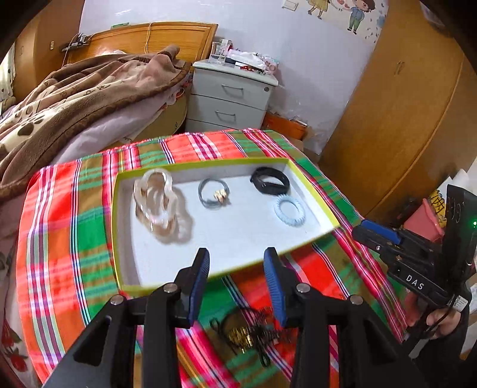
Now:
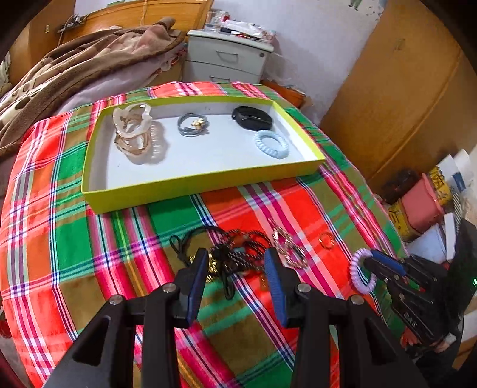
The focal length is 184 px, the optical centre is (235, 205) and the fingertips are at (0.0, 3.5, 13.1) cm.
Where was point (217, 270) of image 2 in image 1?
[252, 344]
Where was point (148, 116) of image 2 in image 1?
[172, 194]
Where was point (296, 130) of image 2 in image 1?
[310, 190]
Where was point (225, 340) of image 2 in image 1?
out of view
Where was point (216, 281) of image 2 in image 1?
[251, 351]
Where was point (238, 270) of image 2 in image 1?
[268, 340]
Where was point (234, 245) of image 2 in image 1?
[266, 323]
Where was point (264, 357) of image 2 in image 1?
out of view
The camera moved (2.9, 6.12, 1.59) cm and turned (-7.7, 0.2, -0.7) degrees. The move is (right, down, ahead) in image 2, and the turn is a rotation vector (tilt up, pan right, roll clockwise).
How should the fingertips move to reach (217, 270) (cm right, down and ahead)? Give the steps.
Match in image 1: (252, 344)
Lens distortion: too large to triangulate
Depth by eye ≈ 13.8 cm
Right of the camera ≈ -1.5 cm
Down from the camera ≈ 5.1 cm
From the fingertips = (right, down, depth) − fingertips = (-1.5, 5.1, 13.8) − (0.0, 3.5, 13.1) = (-1.5, 1.6, 0.7) cm
Between the fingers? maybe
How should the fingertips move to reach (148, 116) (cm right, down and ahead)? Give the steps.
Match in image 1: (172, 194)
Lens distortion: too large to triangulate
Depth by eye ≈ 17.4 cm
Right of the camera ≈ -10.0 cm
Down from the camera ≈ -10.1 cm
From the fingertips = (right, down, depth) − fingertips = (-10.0, -10.1, 17.4) − (0.0, 3.5, 13.1) = (-10.0, -13.6, 4.3) cm
Between the fingers? no
